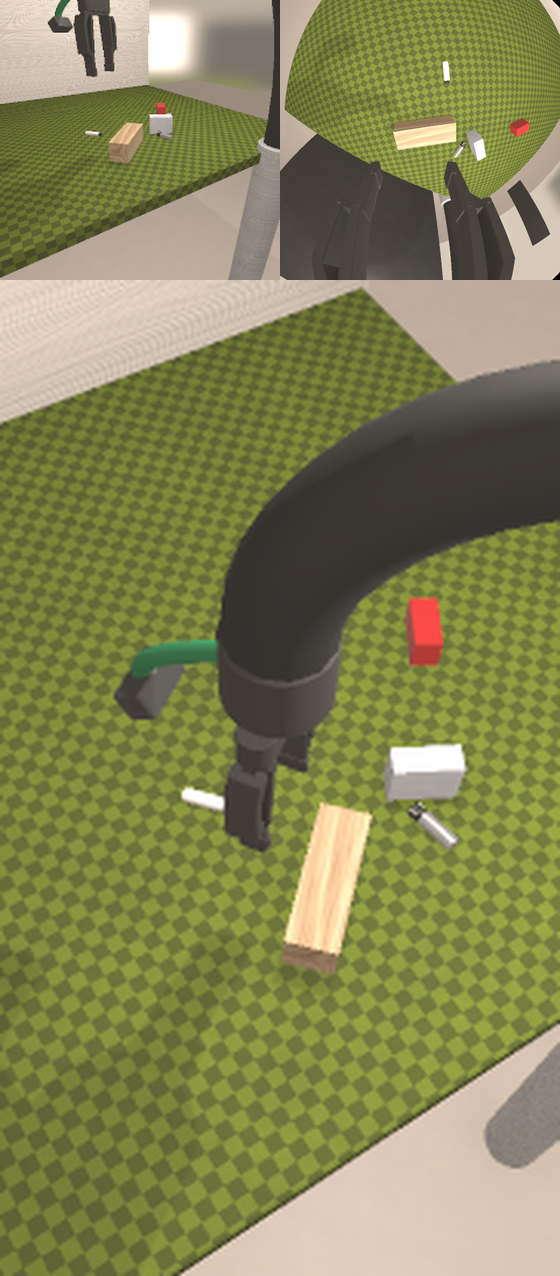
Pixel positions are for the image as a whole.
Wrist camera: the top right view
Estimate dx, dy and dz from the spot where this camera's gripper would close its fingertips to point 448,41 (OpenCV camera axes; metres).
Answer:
(0.069, -0.234, 0.083)

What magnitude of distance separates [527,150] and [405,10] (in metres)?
0.605

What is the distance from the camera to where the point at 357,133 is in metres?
0.294

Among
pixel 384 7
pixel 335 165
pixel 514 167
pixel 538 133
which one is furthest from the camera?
pixel 335 165

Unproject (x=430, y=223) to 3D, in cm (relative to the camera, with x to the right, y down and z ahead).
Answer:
(7.3, 53.3, 66.3)

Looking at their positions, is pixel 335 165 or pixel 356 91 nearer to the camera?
pixel 356 91

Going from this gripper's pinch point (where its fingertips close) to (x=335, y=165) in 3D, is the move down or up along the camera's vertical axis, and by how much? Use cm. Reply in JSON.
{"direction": "down", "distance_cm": 11.3}

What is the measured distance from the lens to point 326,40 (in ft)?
0.519

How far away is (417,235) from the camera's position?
548 mm

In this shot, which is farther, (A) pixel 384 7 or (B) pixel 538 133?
(B) pixel 538 133

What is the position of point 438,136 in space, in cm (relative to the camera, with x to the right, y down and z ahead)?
(3.9, -0.8, 25.9)

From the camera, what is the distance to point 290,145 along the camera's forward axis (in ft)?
4.145

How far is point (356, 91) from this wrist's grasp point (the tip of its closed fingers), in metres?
0.232

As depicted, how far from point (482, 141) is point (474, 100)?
0.099m

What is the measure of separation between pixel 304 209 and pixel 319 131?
35.9 centimetres

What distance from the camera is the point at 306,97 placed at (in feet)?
0.728

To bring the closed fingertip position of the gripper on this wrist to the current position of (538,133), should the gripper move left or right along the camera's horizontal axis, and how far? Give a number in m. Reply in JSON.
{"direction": "right", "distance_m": 0.480}

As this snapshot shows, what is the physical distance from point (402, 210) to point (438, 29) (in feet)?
2.600

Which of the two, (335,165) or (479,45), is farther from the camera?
(335,165)

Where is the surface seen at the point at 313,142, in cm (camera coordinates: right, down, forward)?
(-63.5, 1.2, 54.5)

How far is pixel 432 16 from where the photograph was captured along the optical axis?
163 millimetres

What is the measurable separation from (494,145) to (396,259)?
0.631 meters

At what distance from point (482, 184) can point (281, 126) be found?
260.4 centimetres

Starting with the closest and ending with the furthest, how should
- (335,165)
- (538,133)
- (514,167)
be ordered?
(538,133) < (514,167) < (335,165)

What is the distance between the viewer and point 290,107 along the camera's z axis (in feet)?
0.736

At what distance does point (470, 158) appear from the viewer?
0.362 m

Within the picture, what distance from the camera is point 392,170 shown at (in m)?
0.366
